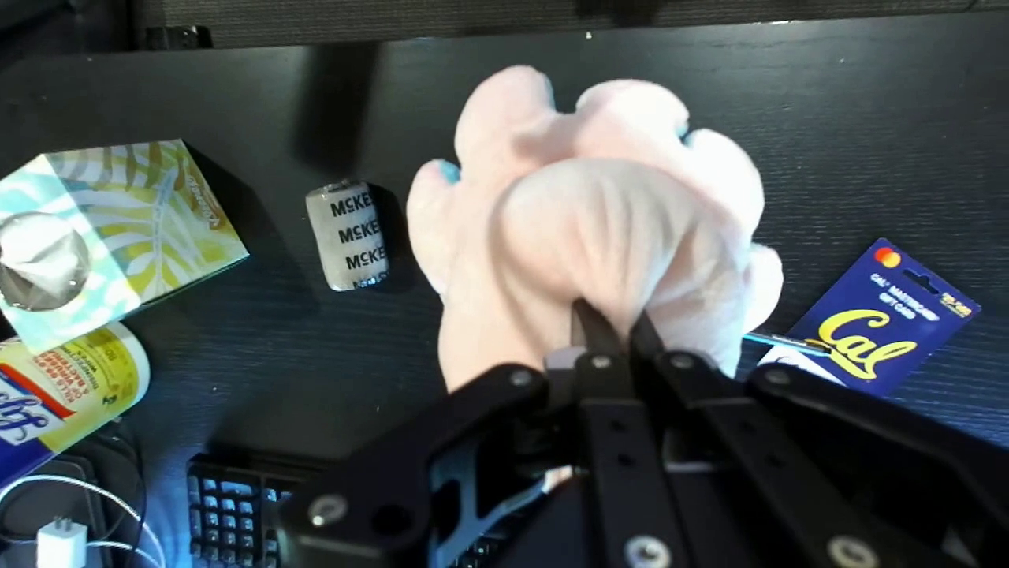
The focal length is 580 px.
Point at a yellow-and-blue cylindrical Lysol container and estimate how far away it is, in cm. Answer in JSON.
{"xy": [71, 394], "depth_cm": 49.0}
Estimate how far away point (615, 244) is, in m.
0.161
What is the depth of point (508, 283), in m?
0.170
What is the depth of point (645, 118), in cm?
19.3
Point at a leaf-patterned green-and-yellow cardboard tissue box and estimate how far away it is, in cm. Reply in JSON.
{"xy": [126, 236], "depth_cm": 40.5}
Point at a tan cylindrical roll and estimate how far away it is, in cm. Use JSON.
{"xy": [348, 236], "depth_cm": 44.8}
